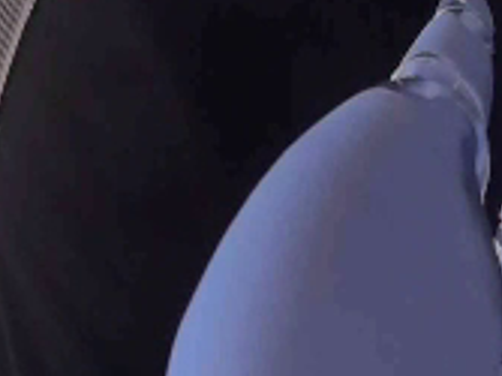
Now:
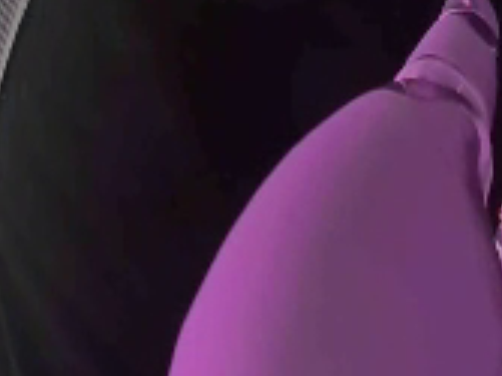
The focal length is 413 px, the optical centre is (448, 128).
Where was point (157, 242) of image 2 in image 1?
[160, 247]
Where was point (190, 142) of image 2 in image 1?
[195, 151]
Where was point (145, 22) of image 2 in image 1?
[152, 28]
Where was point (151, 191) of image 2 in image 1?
[155, 196]
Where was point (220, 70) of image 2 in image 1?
[226, 81]
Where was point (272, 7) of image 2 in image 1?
[279, 21]
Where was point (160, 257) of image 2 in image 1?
[163, 262]
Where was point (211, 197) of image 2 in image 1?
[215, 206]
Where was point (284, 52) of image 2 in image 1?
[290, 67]
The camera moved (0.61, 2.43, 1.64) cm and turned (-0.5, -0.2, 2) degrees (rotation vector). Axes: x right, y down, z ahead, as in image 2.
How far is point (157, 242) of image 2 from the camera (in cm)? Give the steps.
In image 1: (160, 247)
Lens distortion: too large to triangulate
Estimated depth ≈ 67.9 cm
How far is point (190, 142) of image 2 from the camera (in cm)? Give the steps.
In image 1: (195, 151)
Lens distortion: too large to triangulate
Estimated depth ≈ 70.4 cm
